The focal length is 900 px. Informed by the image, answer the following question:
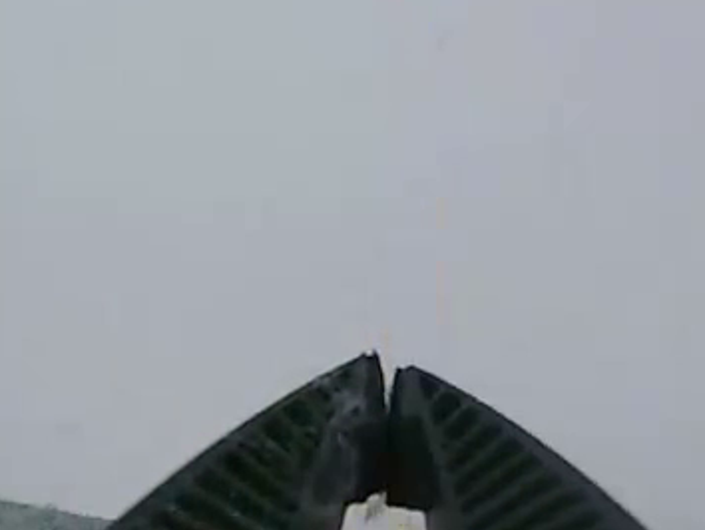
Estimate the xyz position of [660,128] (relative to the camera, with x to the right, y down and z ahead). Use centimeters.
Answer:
(12.4, -5.5, 34.9)

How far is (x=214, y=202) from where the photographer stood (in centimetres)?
46.5

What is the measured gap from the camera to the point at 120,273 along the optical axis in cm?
51.4

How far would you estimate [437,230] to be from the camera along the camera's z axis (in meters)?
0.415

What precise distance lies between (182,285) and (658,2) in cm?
28.9

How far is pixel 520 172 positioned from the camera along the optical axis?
0.385 meters

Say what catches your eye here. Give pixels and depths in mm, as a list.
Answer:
- white wall (437, 18): 375 mm

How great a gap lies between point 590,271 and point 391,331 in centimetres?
10.8

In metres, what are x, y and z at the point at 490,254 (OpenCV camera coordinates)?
(0.063, -0.005, 0.407)

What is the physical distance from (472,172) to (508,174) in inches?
0.66

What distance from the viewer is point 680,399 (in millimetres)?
390

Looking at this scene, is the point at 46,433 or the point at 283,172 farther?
the point at 46,433

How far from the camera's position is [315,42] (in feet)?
1.329

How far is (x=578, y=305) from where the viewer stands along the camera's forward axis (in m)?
0.396

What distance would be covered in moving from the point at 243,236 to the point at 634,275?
0.198m

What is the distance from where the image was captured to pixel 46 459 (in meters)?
0.606

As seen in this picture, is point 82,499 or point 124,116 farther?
point 82,499

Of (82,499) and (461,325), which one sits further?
(82,499)
